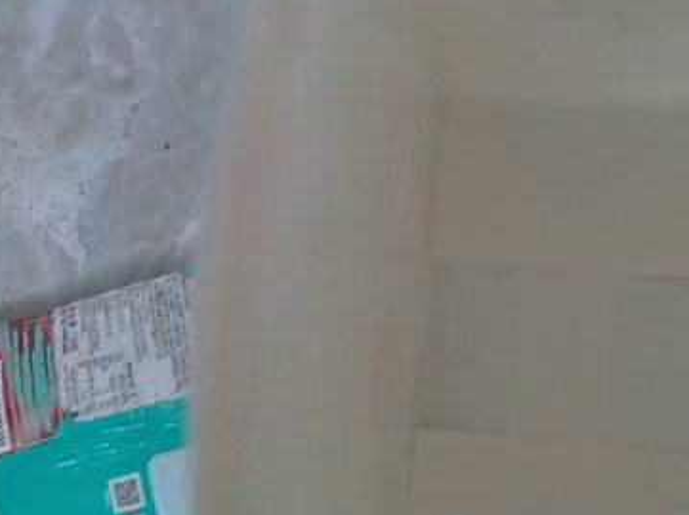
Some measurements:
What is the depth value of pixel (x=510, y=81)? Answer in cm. 31.3 centimetres
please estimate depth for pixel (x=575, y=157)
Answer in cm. 30.4 centimetres
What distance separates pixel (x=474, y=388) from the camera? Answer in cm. 30.4 centimetres
